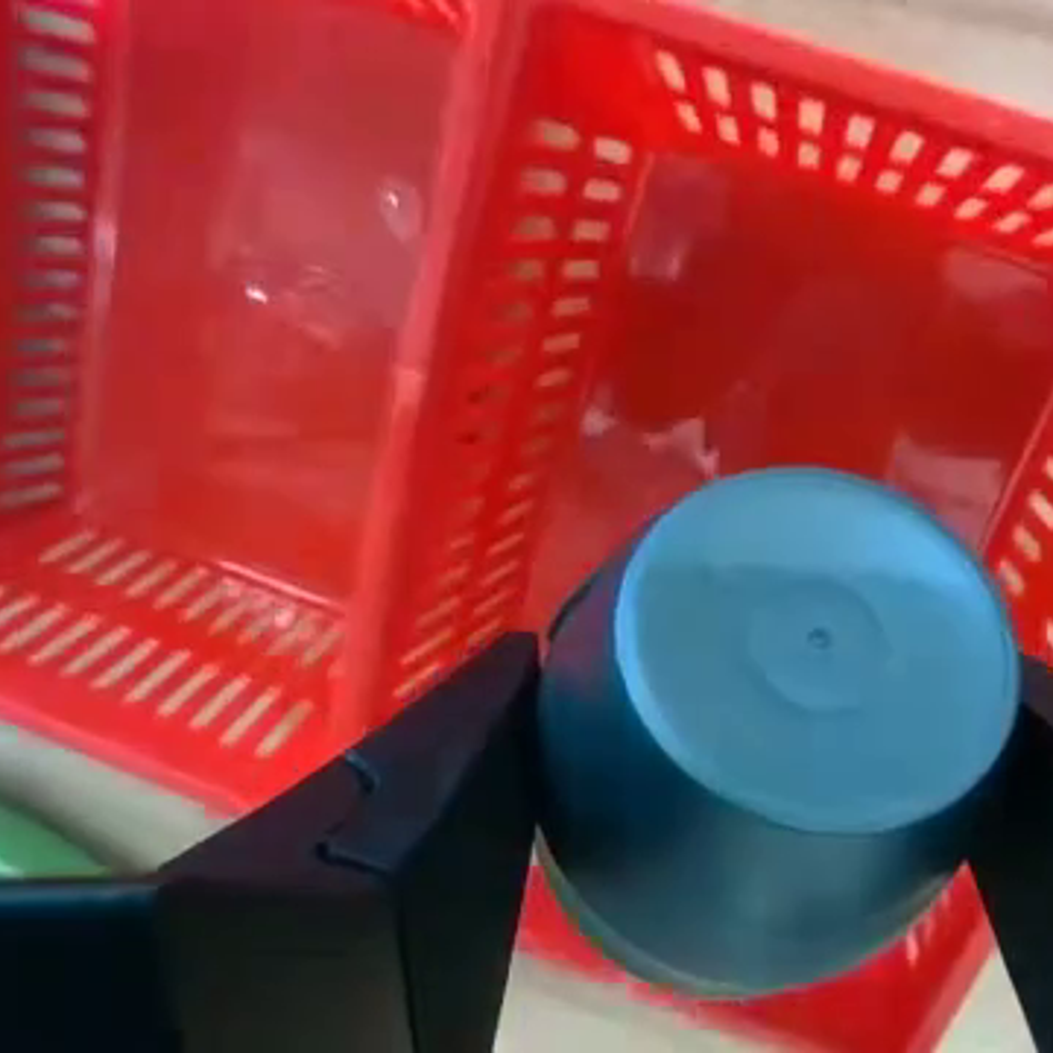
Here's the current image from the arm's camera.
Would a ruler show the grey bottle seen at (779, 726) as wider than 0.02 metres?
Yes.
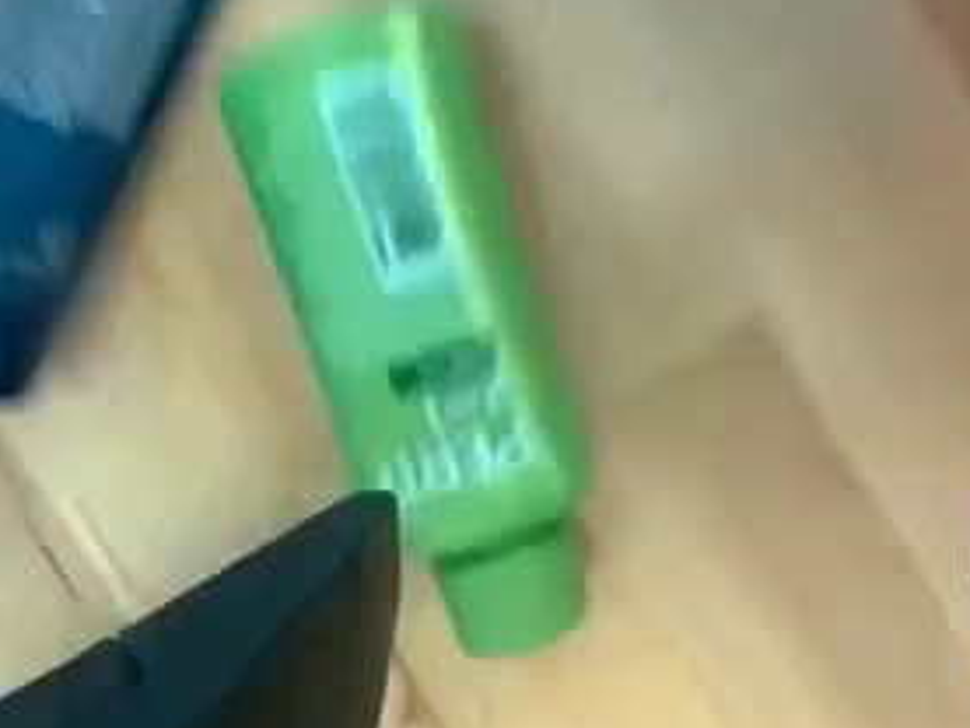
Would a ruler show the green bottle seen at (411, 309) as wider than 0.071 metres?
No.
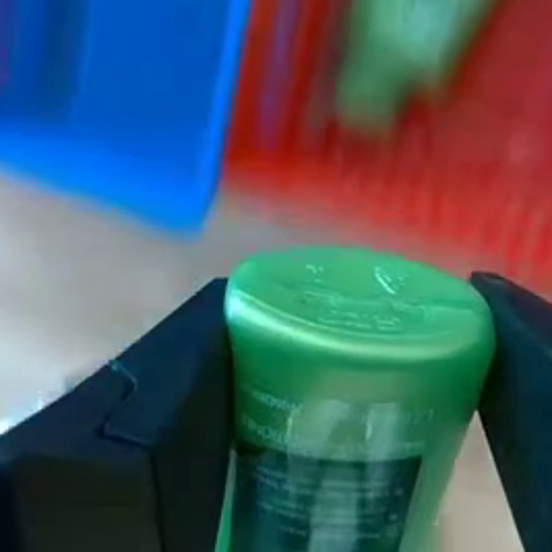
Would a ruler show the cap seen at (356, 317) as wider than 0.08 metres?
No.
